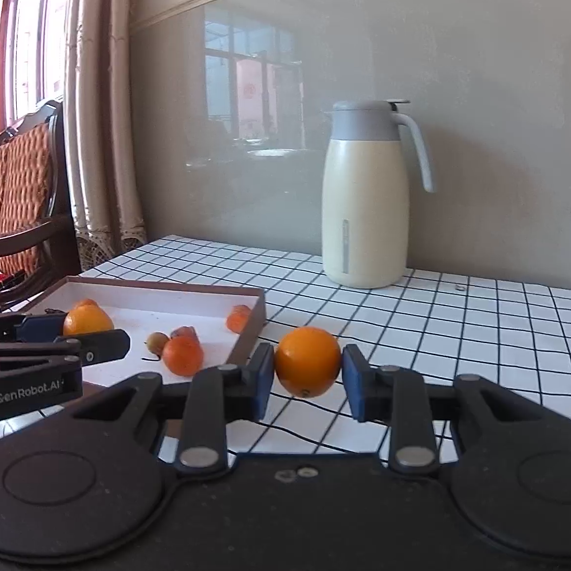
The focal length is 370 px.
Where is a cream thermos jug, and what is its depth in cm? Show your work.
Location: (365, 177)
Edge pixels: (378, 100), (378, 287)
Size in pixels = 287 - 100 = 187 px
Actual size ≈ 26.7 cm
Depth = focal length · actual size / size in pixels = 370 · 26.7 / 187 = 52.8 cm
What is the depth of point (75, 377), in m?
0.135
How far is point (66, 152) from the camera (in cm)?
74.0
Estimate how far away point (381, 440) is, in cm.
27.5
